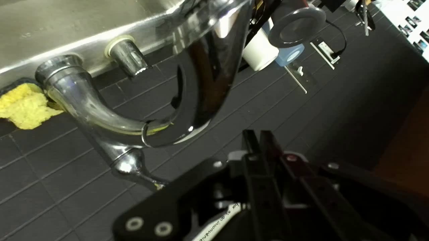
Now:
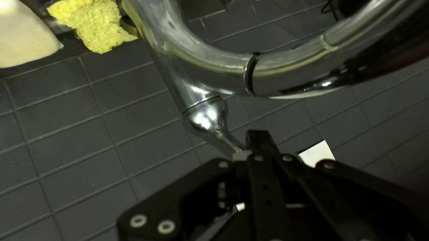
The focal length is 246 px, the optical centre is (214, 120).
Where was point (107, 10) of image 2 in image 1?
[35, 99]
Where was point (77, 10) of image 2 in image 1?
[10, 105]
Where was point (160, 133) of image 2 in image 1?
[96, 183]
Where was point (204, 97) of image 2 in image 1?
[124, 151]
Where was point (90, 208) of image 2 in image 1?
out of view
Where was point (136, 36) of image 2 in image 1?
[62, 110]
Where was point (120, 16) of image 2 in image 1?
[46, 100]
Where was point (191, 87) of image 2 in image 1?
[112, 146]
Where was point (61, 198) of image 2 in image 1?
out of view
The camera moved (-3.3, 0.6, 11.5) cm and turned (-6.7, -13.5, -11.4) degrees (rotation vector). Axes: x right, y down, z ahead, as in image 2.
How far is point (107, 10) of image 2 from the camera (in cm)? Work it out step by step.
Same point in image 1: (35, 99)
Lens distortion: small
With the camera's turn undone = (35, 99) rotated by (6.7, 13.5, 11.4) degrees = (118, 48)
Parallax in y = 48 - 10 = 38 px
Pixels from centre = 48 - 120 = -72 px
Depth = (focal length × move down - pixels from centre × move ahead) / parallax = (246 × 0.6 - (-72) × 11.5) / 38 = (147.6 - (-828)) / 38 = 975.6 / 38 = 25.7 cm
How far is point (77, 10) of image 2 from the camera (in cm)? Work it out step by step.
Same point in image 1: (10, 105)
Lens distortion: small
With the camera's turn undone = (10, 105) rotated by (6.7, 13.5, 11.4) degrees = (98, 50)
Parallax in y = 50 - 10 = 40 px
Pixels from centre = 50 - 120 = -70 px
Depth = (focal length × move down - pixels from centre × move ahead) / parallax = (246 × 0.6 - (-70) × 11.5) / 40 = (147.6 - (-805)) / 40 = 952.6 / 40 = 23.8 cm
